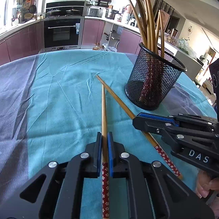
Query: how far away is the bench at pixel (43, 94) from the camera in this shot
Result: around 14.6 centimetres
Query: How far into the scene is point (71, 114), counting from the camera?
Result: around 13.9 centimetres
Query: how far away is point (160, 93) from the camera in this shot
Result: around 15.7 centimetres
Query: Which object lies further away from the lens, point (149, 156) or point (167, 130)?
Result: point (149, 156)
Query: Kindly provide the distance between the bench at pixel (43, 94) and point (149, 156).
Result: around 18.8 centimetres
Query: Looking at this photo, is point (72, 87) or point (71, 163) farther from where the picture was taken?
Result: point (72, 87)
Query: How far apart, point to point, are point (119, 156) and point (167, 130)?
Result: around 5.6 centimetres
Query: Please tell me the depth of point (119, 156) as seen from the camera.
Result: around 7.7 centimetres
